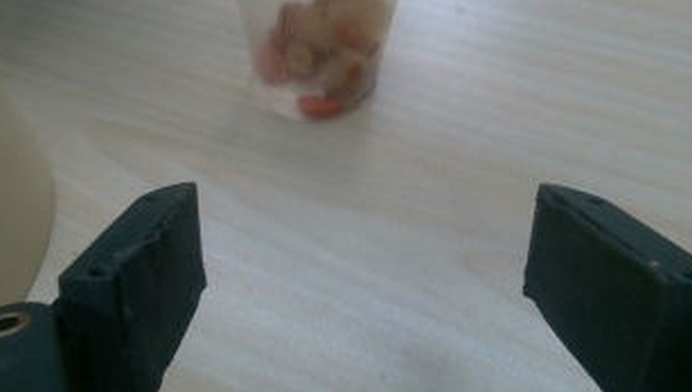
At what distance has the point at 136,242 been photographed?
72 mm

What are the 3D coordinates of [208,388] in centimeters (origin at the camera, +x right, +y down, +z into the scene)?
(-3.9, 5.5, 13.9)

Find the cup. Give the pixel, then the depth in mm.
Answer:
[321, 19], 149 mm

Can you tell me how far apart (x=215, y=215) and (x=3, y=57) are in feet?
0.405

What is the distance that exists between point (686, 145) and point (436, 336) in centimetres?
12.2

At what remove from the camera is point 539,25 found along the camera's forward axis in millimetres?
214

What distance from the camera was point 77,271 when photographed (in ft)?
0.209

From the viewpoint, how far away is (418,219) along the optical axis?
16.7 centimetres

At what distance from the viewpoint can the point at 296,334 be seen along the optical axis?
0.483ft

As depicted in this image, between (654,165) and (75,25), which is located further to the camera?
(75,25)

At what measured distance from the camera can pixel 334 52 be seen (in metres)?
0.162

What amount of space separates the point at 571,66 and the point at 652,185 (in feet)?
0.191

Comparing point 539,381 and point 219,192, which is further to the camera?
point 219,192

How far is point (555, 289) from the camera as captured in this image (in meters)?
0.091

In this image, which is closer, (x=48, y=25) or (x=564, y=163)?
(x=564, y=163)

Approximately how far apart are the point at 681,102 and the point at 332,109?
13.7 centimetres

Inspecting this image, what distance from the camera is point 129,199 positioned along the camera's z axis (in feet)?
0.545

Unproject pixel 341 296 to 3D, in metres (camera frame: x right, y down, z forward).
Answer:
(-0.002, 0.031, 0.153)
